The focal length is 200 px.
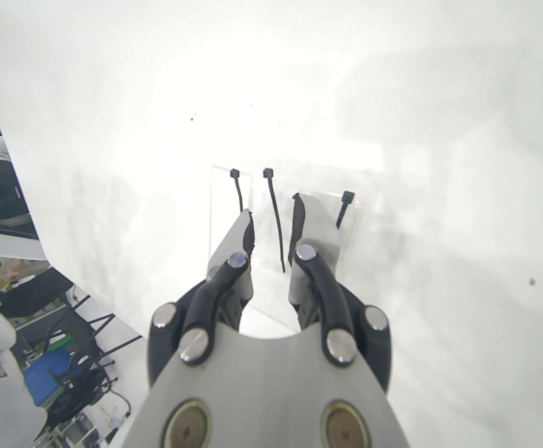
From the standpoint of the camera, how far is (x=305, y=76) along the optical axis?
11.5 cm

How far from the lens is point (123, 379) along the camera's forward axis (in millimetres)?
3032

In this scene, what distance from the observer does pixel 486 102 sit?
0.283 ft

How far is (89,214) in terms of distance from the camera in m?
0.31

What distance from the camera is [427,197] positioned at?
0.351 feet

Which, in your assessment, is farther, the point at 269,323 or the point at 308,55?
the point at 269,323

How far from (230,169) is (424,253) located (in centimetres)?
14.8

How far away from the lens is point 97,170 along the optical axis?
0.851 feet

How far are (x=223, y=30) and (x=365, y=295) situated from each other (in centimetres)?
21.0

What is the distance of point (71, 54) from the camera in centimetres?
21.1

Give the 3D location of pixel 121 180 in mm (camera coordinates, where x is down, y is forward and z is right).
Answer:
(-44, 239, -195)

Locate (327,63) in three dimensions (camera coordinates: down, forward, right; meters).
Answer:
(-0.085, 0.108, 0.030)

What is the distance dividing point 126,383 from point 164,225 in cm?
449.7

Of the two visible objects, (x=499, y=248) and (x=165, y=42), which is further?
(x=165, y=42)

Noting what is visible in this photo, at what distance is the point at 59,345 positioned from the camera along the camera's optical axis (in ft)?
7.06

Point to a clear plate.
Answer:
(220, 200)

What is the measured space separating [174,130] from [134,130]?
0.06 meters

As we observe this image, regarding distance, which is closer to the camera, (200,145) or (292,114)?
(292,114)
